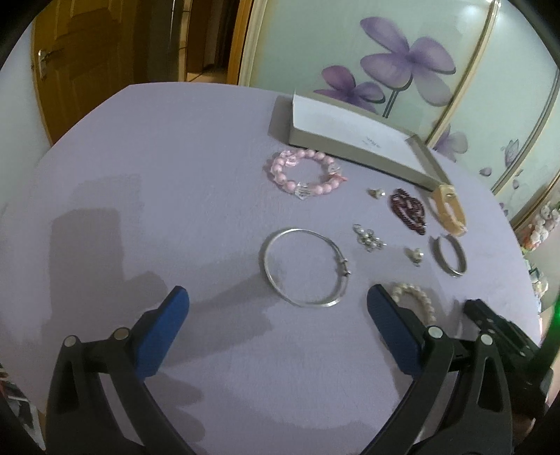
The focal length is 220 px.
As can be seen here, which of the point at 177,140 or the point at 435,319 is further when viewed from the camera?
the point at 177,140

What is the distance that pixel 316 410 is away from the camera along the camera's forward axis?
105 millimetres

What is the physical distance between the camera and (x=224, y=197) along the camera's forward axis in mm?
192

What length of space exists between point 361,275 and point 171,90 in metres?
0.45

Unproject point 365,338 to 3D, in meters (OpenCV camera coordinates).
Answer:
(0.067, 0.085, 0.141)

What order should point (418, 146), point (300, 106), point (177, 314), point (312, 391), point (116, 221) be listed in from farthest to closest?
1. point (418, 146)
2. point (300, 106)
3. point (116, 221)
4. point (312, 391)
5. point (177, 314)

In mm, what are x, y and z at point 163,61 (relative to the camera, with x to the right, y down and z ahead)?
(-1126, -1630, 1390)

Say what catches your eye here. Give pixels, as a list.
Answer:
- thin silver bangle (300,231)
- pink bead bracelet (317,154)

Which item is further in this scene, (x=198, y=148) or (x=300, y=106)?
(x=300, y=106)

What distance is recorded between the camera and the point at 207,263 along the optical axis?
153mm

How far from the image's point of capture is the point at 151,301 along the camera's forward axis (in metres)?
0.12

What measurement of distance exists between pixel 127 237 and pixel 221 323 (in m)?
0.10

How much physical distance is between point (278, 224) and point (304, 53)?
0.68m

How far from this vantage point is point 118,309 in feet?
0.37

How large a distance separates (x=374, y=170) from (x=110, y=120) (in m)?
0.43

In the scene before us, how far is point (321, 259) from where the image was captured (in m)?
0.17

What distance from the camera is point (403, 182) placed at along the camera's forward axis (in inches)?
11.16

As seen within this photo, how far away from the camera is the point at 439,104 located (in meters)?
0.58
